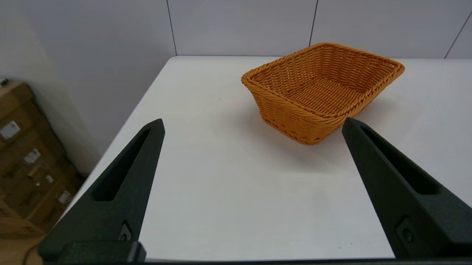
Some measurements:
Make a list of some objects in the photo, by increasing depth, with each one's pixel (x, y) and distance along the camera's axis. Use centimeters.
- brown wicker basket: [306, 94], 53.2 cm
- brown cardboard box: [13, 95], 87.2 cm
- brown cardboard box: [23, 118], 91.8 cm
- brown cardboard box: [32, 188], 99.9 cm
- brown cardboard box: [38, 147], 100.0 cm
- brown cardboard box: [45, 216], 108.0 cm

